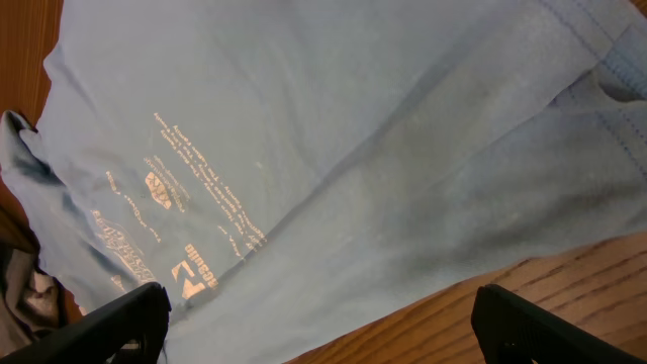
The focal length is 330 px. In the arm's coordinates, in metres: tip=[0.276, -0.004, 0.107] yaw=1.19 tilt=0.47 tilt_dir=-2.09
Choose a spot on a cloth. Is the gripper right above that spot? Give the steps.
Cloth: pixel (301, 157)
Where the gripper would land: (410, 177)
Gap right in the image ≈ -0.074 m
Gap up in the image ≈ 0.003 m
Image right, in the arm's axes = (cos(yaw), sin(yaw)) = (cos(1.19), sin(1.19)) = (0.372, 0.928)
Image up, in the arm's axes = (-sin(yaw), cos(yaw)) = (-0.928, 0.372)
Move = gap right * image right + gap up * image up = -0.074 * (0.372, 0.928) + 0.003 * (-0.928, 0.372) = (-0.030, -0.068) m
Target = tip + move = (0.276, -0.004) + (-0.030, -0.068) = (0.246, -0.072) m
Distance to move = sqrt((-0.030)^2 + (-0.068)^2) = 0.074 m
Lined up (within 0.02 m)? 0.074 >= 0.02, so no
